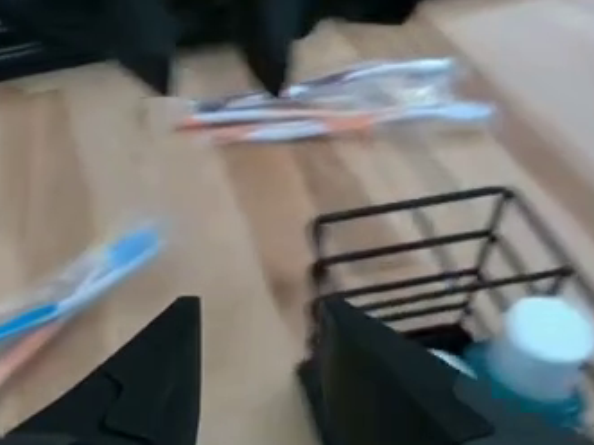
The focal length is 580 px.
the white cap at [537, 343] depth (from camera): 17 centimetres
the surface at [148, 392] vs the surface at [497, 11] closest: the surface at [148, 392]
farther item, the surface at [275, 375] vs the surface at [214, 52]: the surface at [214, 52]
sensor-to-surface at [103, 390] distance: 7 centimetres
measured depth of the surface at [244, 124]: 42 centimetres
